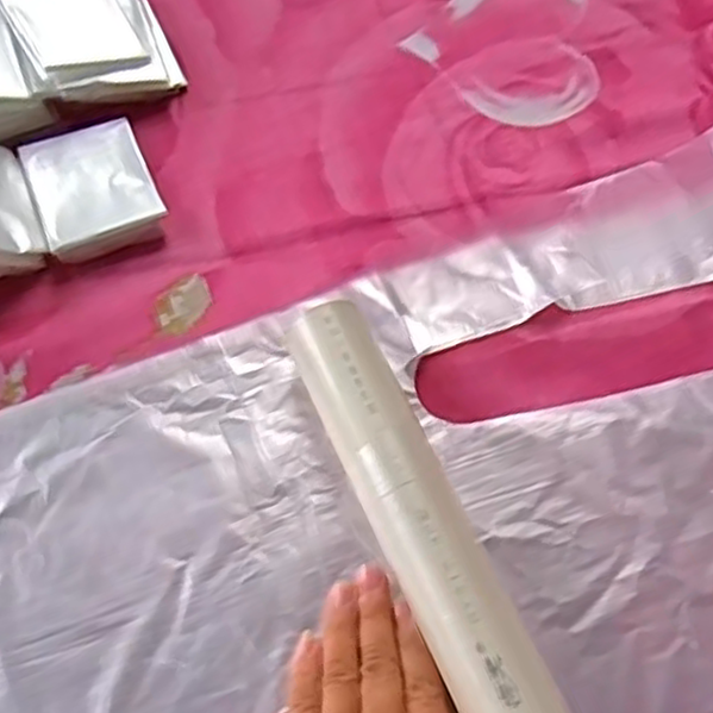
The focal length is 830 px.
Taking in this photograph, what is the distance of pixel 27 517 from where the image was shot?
375 millimetres

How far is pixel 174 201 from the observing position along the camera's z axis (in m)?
0.460

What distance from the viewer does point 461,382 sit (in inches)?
16.03

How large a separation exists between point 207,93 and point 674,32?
27.5cm

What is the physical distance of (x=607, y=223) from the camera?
41.8 cm

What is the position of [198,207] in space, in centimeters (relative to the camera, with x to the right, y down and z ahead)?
(-8.7, -7.9, 46.0)

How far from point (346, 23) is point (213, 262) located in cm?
18.6

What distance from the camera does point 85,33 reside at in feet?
1.621

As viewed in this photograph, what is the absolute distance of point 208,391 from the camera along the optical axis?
0.402 meters

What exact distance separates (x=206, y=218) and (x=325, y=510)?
0.588ft

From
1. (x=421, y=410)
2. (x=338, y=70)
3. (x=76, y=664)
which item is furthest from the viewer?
(x=338, y=70)

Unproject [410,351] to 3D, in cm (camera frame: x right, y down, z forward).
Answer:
(2.6, -0.1, 40.8)

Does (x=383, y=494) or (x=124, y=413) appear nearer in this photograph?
(x=383, y=494)

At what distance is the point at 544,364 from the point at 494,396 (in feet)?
0.106

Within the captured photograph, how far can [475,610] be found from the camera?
1.048ft

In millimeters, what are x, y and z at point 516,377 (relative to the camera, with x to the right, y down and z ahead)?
(78, 12, 413)

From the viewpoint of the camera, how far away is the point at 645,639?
349 millimetres

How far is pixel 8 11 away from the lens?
49.1cm

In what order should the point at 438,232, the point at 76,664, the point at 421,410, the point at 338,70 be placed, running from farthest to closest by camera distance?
1. the point at 338,70
2. the point at 438,232
3. the point at 421,410
4. the point at 76,664

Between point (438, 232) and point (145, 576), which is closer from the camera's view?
point (145, 576)

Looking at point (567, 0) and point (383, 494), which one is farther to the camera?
point (567, 0)

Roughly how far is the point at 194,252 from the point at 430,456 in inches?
6.97

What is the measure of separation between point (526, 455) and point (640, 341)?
86 mm
